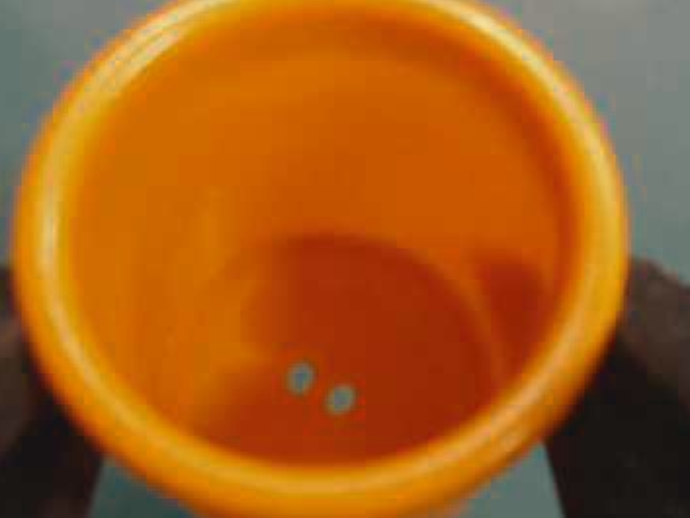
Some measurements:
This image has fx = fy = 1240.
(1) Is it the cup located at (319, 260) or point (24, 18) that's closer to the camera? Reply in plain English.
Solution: Going with the cup located at (319, 260).
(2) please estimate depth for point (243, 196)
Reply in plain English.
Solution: Roughly 148 mm from the viewpoint.
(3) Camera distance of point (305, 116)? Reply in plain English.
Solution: 140 mm from the camera.
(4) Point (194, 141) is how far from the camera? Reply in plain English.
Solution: 136 mm, roughly.
